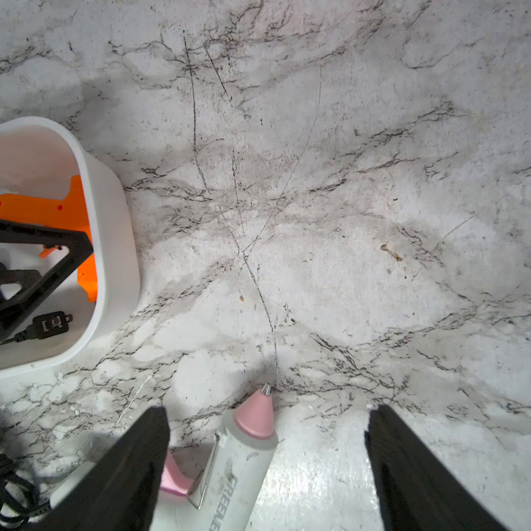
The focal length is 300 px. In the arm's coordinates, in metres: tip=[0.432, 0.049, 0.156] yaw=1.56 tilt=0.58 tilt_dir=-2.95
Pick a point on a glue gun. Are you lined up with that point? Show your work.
Glue gun: pixel (209, 502)
Spot straight below the gripper: (293, 346)
Gap right in the image ≈ -0.055 m
Gap up in the image ≈ -0.093 m
Image right, in the arm's axes = (cos(yaw), sin(yaw)) = (cos(1.56), sin(1.56)) = (0.011, 1.000)
Image up, in the arm's axes = (-sin(yaw), cos(yaw)) = (-1.000, 0.011)
Move = gap right × image right + gap up × image up = -0.055 × (0.011, 1.000) + (-0.093) × (-1.000, 0.011) = (0.092, -0.056) m
New position = tip + move = (0.432, 0.049) + (0.092, -0.056) = (0.524, -0.007) m
Distance to move = √(0.092² + (-0.056)²) = 0.108 m
Lined up (within 0.02 m)? 0.108 ≥ 0.02, so no
